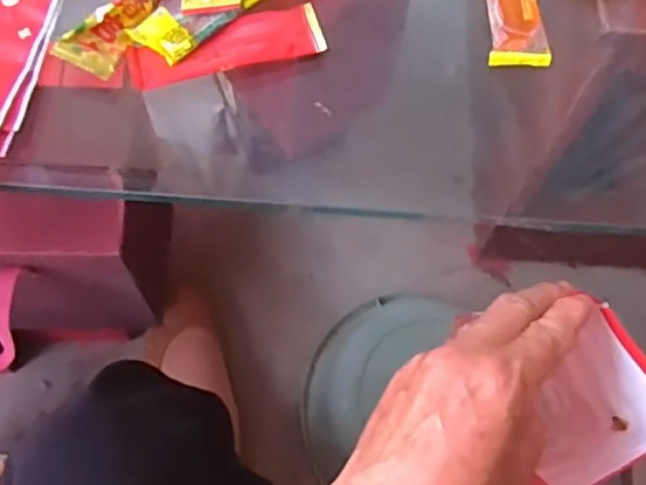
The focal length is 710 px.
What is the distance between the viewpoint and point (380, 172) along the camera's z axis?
858mm

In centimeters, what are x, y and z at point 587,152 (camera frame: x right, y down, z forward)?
(26.1, -9.1, 69.3)

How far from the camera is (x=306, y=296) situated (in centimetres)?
85.4

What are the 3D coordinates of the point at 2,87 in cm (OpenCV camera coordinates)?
(-17.0, -8.4, 37.6)

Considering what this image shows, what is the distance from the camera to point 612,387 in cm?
40.4

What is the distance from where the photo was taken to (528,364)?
309mm

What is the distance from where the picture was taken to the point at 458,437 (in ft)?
0.962

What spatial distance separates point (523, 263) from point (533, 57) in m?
0.506

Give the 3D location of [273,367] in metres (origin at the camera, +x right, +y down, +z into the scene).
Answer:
(-0.055, 0.139, 0.835)

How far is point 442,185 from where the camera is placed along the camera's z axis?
868 millimetres

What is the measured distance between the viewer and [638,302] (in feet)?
2.812

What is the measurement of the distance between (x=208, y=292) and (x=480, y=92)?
1.322 feet

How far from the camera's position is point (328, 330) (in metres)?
0.851

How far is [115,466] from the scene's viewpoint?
32.6cm
